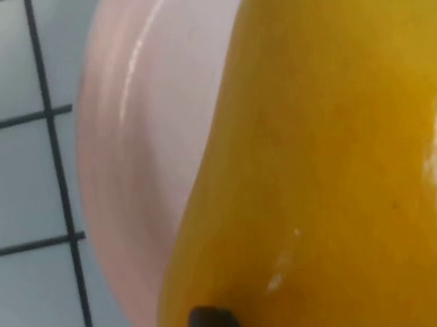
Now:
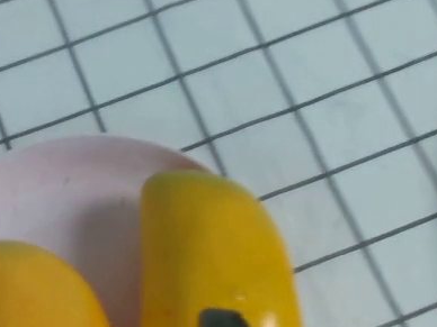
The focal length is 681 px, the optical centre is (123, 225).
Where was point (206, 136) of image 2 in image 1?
out of view
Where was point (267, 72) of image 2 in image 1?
out of view
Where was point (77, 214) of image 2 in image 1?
out of view
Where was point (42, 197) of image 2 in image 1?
out of view
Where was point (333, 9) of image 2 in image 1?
out of view
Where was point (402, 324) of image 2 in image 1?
out of view
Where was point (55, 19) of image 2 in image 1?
out of view
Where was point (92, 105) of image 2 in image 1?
out of view
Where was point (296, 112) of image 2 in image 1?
out of view
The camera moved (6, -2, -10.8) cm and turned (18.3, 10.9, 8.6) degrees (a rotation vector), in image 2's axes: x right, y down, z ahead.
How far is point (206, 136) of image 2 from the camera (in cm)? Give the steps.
Same point in image 1: out of view, so can't triangulate
Estimated depth ≈ 35.4 cm
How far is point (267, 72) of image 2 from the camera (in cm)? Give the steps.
Same point in image 1: out of view, so can't triangulate
Estimated depth ≈ 36.5 cm
